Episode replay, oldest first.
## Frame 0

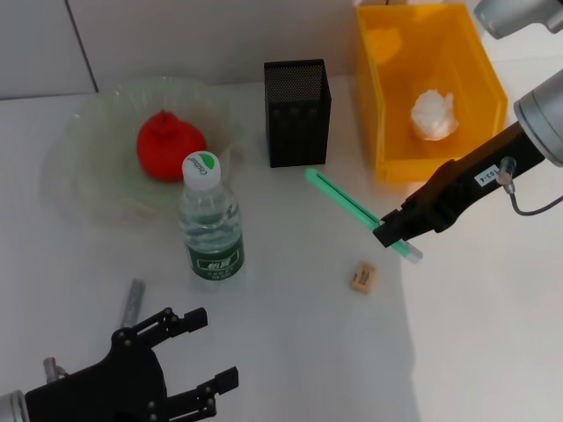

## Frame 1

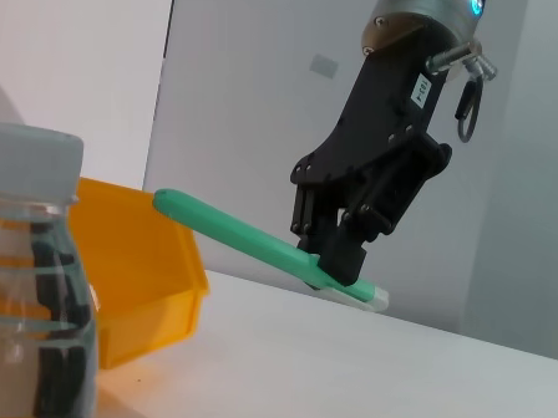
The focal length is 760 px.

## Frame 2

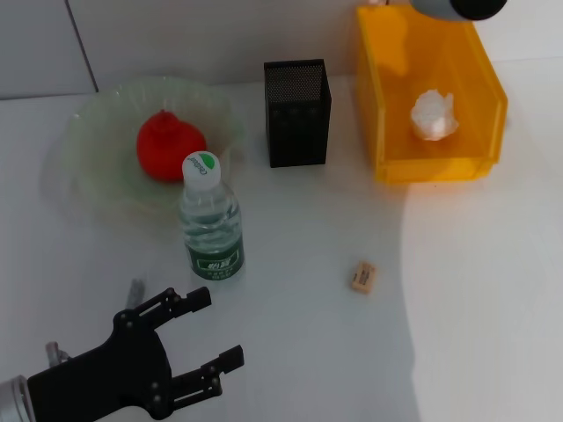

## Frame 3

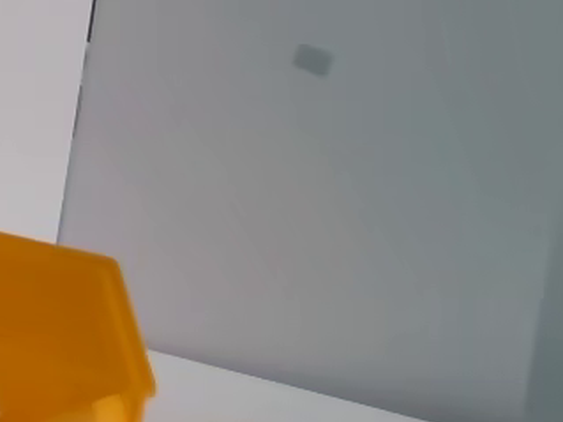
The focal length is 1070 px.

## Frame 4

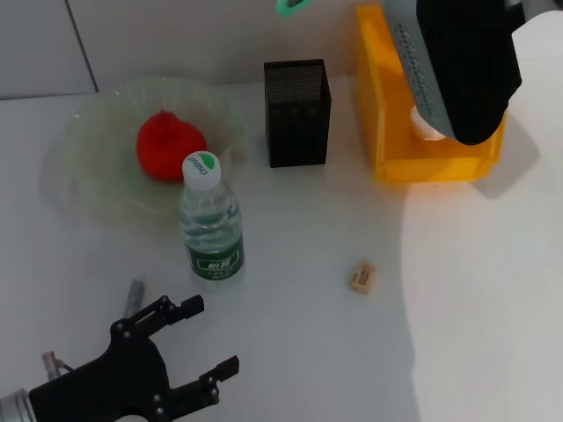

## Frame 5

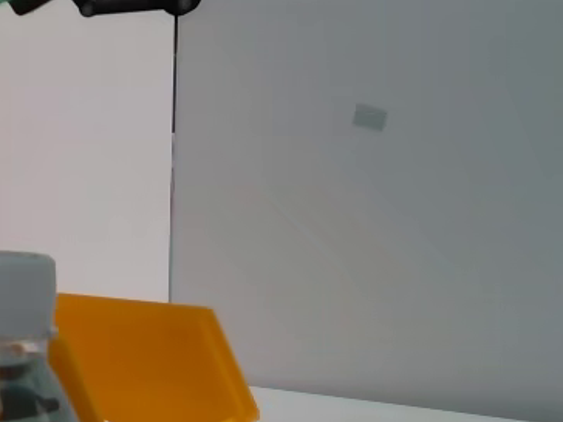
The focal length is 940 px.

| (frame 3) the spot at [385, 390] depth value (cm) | 86.4 |
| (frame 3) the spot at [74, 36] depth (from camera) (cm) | 87.1 |
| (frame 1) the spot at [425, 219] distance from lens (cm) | 85.1 |
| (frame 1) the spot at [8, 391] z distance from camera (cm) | 19.9 |
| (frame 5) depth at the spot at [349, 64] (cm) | 86.5 |
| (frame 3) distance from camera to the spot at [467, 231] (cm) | 84.7 |
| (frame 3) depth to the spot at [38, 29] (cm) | 81.6 |
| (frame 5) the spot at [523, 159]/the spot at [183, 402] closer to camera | spot at [183, 402] |
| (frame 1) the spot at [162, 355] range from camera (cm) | 57.9 |
